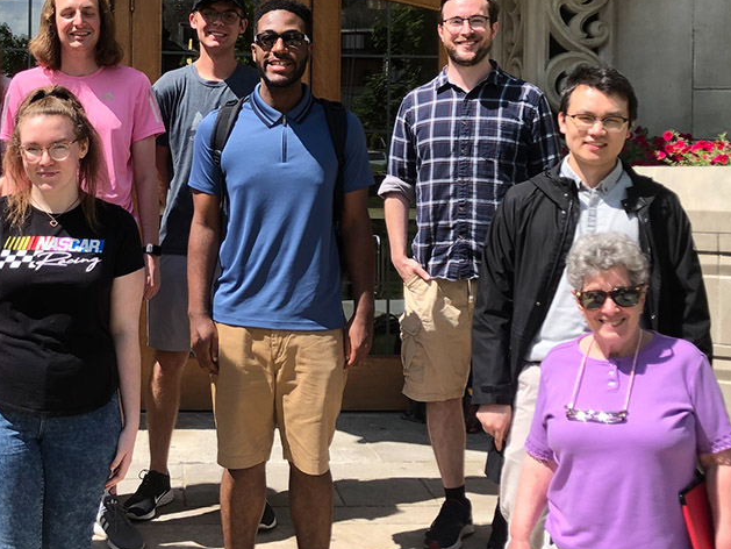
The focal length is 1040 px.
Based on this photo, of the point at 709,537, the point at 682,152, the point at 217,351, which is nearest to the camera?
the point at 709,537

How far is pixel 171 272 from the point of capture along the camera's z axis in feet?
12.9

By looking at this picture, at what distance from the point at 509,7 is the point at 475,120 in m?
2.54

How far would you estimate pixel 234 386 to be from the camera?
3284 mm

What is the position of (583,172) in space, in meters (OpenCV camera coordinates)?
(0.61, -0.29, 3.01)

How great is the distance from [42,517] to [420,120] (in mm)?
1826

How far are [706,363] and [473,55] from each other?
1.38 meters

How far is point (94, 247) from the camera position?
271 centimetres

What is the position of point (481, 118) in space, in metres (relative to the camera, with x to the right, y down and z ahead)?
(0.39, -0.53, 3.57)

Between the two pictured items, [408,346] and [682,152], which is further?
[682,152]

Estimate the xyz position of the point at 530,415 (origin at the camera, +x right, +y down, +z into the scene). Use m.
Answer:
(0.46, 0.39, 3.07)

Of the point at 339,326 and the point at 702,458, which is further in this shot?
the point at 339,326

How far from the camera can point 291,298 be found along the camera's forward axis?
324cm

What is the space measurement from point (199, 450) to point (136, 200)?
1720 millimetres

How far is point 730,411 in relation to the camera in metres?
4.49

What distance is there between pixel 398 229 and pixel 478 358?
0.72 meters

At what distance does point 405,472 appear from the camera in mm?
4865

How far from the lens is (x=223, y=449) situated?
3321 millimetres

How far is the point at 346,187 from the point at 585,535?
1290 millimetres

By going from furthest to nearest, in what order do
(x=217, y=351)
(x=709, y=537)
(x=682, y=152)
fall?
(x=682, y=152) → (x=217, y=351) → (x=709, y=537)

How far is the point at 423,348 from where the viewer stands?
368cm

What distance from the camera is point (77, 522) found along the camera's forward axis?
2.76 meters

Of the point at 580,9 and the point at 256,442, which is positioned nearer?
the point at 256,442
